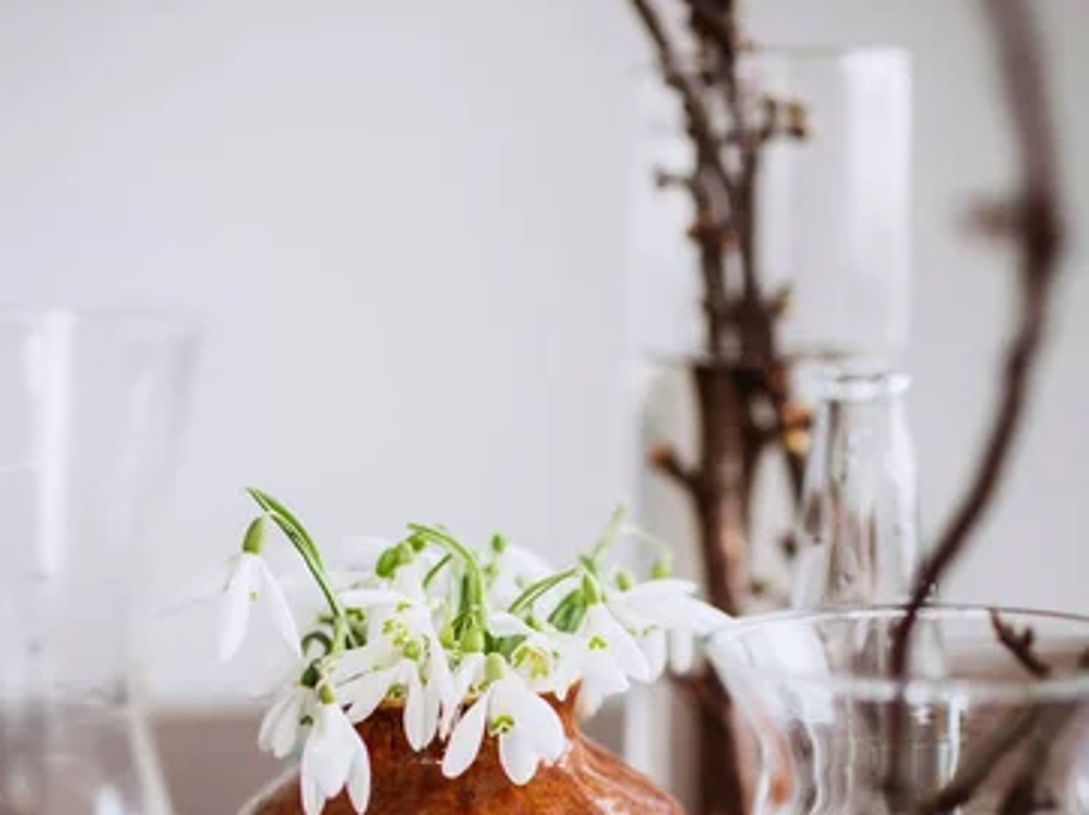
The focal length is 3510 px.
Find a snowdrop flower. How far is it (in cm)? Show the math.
Position in the image: (398, 672)
Edges: (374, 593), (416, 750)
Apparent size = √((416 − 374)² + (750 − 593)²) = 163 px
Actual size ≈ 2.9 cm
Distance from the camera = focal length × actual size / apparent size = 3510 × 2.9 / 163 = 62.4 cm
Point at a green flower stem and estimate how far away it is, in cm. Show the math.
Position in the image: (308, 557)
Edges: (251, 485), (347, 639)
Apparent size = √((347 − 251)² + (639 − 485)²) = 181 px
Actual size ≈ 3.3 cm
Distance from the camera = focal length × actual size / apparent size = 3510 × 3.3 / 181 = 64.0 cm
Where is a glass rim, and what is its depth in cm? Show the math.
Position in the image: (807, 52)
Edges: (630, 67), (913, 49)
Apparent size = √((913 − 630)² + (67 − 49)²) = 284 px
Actual size ≈ 7.4 cm
Distance from the camera = focal length × actual size / apparent size = 3510 × 7.4 / 284 = 91.5 cm
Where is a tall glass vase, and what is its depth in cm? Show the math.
Position in the image: (753, 338)
Edges: (675, 789), (807, 55)
Apparent size = √((807 − 675)² + (789 − 55)²) = 746 px
Actual size ≈ 19.2 cm
Distance from the camera = focal length × actual size / apparent size = 3510 × 19.2 / 746 = 90.3 cm
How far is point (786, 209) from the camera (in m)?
0.946
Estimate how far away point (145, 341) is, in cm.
54.5
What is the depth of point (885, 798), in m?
0.565
